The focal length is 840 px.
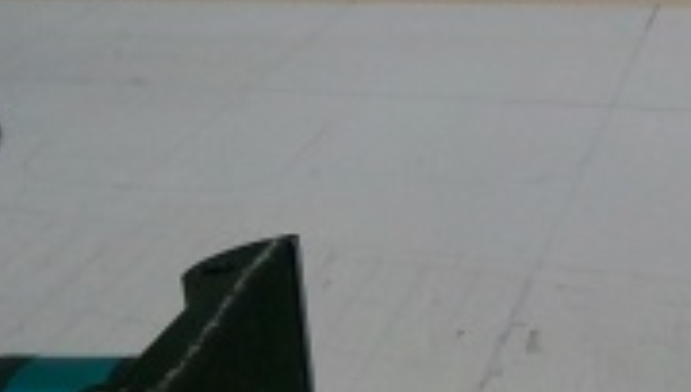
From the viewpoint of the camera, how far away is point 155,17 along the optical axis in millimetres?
612

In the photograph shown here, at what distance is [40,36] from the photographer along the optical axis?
62.1 centimetres

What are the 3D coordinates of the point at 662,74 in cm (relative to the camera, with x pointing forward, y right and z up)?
(39.8, 15.7, 6.1)

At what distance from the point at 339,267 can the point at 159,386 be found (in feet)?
0.807

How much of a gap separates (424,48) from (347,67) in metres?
0.045

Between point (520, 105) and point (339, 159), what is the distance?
91mm

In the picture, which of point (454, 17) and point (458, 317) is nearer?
point (458, 317)

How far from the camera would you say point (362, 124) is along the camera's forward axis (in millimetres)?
414

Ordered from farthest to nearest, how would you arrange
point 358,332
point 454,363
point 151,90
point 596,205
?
point 151,90, point 596,205, point 358,332, point 454,363

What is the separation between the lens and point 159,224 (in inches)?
14.64

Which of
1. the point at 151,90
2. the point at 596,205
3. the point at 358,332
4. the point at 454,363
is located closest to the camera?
the point at 454,363

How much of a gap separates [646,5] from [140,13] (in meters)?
0.349

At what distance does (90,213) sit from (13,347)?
86 millimetres

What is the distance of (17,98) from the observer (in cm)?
53.1

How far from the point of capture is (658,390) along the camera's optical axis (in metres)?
0.229

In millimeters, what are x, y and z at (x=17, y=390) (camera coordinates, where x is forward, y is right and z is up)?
(83, -29, -18)

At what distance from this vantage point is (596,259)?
11.31 inches

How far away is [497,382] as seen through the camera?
248mm

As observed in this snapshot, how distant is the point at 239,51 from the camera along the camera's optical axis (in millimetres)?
527

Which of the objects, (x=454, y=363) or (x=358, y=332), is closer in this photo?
(x=454, y=363)

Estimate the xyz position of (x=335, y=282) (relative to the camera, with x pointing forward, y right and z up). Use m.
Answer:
(0.310, -0.002, -0.032)

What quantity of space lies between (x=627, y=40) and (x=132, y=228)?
0.268 metres
